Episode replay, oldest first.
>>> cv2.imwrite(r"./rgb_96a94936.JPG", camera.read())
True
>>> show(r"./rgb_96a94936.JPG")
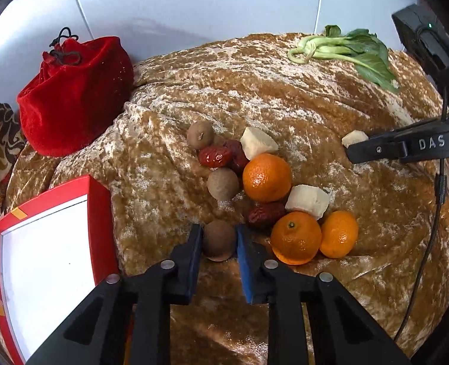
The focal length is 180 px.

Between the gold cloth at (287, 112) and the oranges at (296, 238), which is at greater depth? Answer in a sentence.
The gold cloth is further.

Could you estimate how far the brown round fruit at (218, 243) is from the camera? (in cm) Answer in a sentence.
I'd say 10.6 cm.

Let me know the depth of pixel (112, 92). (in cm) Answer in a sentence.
Pixel (112, 92) sits about 14.8 cm away.

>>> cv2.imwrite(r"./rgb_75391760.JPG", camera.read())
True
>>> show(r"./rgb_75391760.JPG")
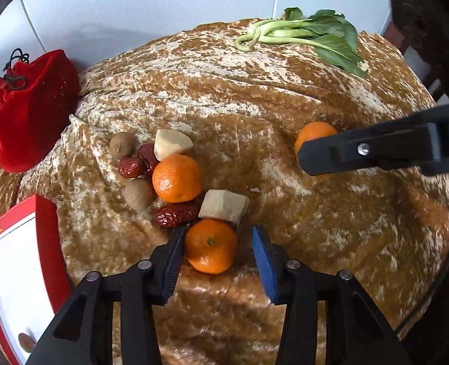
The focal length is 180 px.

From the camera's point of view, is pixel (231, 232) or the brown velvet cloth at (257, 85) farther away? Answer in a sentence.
The brown velvet cloth at (257, 85) is further.

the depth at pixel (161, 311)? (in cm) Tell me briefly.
9.5 cm.

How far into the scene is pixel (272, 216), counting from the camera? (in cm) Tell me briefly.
12.7 cm.

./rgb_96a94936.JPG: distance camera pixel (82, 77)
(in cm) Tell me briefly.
10.9 cm from the camera.

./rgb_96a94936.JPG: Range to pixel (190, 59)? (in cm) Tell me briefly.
Approximately 20.1 cm.

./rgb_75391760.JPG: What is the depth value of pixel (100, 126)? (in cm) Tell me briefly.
Maybe 14.2 cm.

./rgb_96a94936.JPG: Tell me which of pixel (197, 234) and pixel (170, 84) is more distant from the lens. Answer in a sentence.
Pixel (170, 84) is farther.

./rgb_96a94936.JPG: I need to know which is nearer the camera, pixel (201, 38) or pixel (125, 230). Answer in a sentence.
Pixel (125, 230) is closest.

